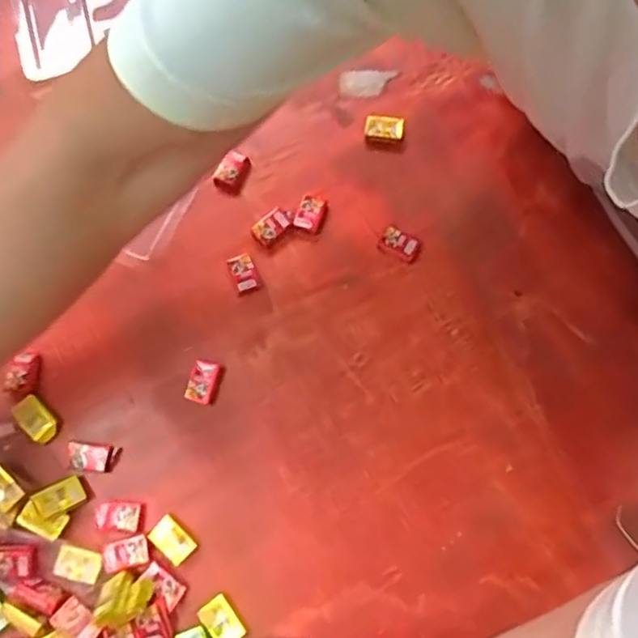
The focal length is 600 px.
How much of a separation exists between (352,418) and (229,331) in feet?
0.318

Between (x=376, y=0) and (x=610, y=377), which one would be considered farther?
(x=610, y=377)

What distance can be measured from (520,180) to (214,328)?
0.771 ft

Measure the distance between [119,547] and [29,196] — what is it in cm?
20.0

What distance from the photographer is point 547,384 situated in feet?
1.242

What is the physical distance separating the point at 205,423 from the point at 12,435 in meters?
0.120

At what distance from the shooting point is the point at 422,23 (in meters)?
0.266

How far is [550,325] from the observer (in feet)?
1.277

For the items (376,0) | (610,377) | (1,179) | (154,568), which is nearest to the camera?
(376,0)

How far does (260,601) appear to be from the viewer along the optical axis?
340 millimetres

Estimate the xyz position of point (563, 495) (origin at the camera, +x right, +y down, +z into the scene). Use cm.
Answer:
(14.6, 10.5, 35.6)

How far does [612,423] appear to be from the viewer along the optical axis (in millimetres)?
372

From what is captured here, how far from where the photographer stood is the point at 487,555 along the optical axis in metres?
0.347

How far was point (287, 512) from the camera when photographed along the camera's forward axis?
1.169ft

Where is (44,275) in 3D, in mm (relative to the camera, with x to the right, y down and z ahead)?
(-137, -22, 297)

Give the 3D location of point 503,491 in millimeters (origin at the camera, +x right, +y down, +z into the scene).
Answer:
(111, 104, 358)

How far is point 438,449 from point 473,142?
0.216 metres

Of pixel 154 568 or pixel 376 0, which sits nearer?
pixel 376 0

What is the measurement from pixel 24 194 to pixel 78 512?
190 millimetres

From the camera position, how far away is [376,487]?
0.358 metres

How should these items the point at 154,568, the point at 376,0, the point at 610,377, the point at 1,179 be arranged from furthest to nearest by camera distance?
the point at 610,377
the point at 154,568
the point at 1,179
the point at 376,0

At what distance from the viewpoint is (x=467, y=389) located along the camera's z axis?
14.80 inches

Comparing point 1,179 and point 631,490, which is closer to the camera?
point 1,179
